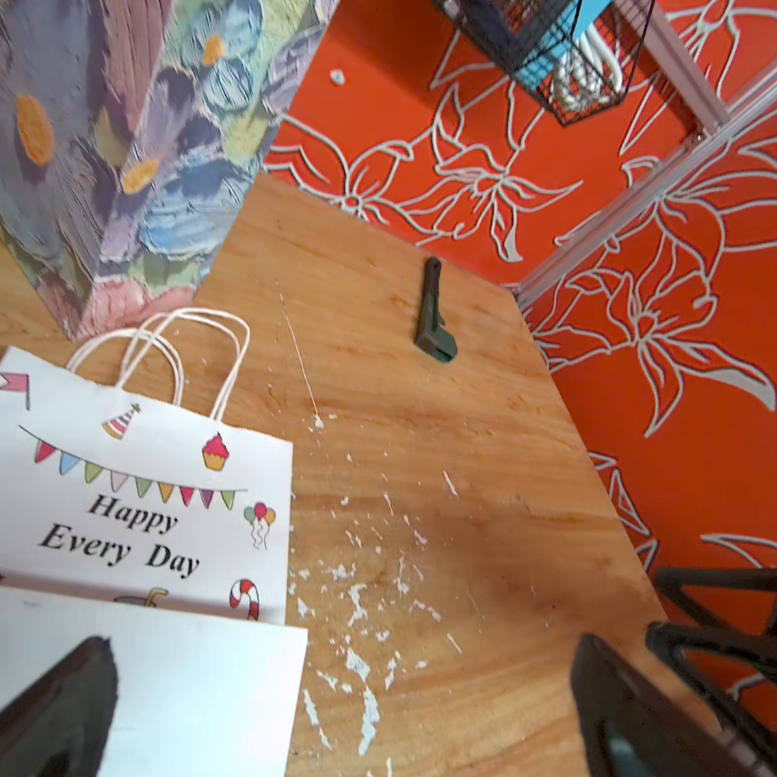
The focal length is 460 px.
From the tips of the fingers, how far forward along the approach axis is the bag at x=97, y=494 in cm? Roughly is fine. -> 16 centimeters
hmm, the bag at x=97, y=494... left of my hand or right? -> left
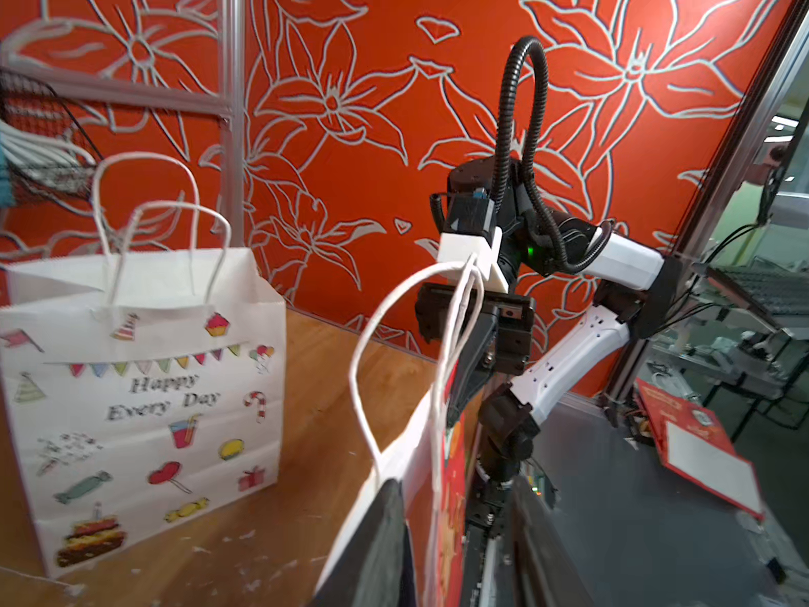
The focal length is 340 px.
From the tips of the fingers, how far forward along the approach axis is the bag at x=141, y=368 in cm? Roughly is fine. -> 20 centimeters
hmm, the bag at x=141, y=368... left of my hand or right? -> left
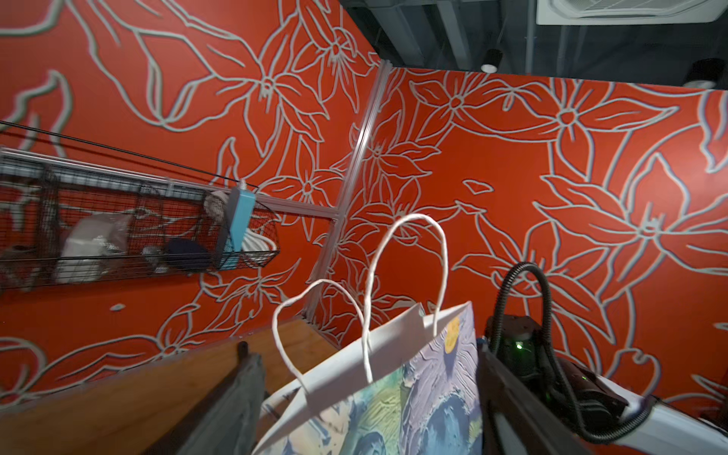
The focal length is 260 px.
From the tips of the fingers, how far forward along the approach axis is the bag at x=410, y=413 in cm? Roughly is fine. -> 3 centimeters
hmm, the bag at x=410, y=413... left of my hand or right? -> right
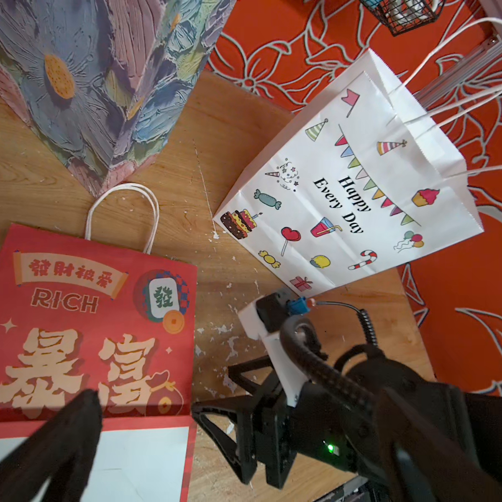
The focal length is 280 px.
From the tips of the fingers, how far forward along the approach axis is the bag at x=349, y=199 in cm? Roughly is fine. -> 27 centimeters
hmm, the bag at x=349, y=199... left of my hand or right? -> right
